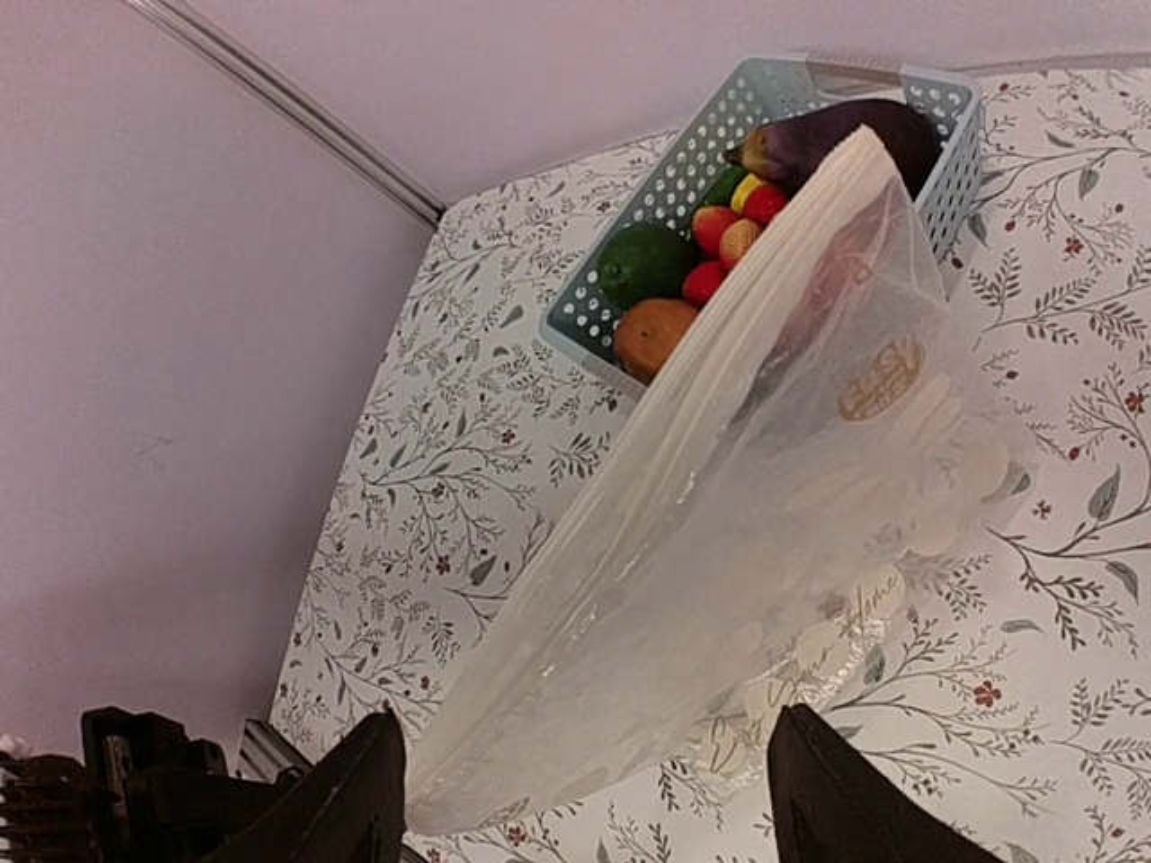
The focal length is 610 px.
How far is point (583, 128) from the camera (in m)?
0.62
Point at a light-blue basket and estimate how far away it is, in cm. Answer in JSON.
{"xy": [785, 85], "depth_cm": 41.6}
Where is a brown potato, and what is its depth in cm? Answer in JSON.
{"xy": [653, 328], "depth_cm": 36.7}
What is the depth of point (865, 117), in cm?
33.6
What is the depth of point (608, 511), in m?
0.13
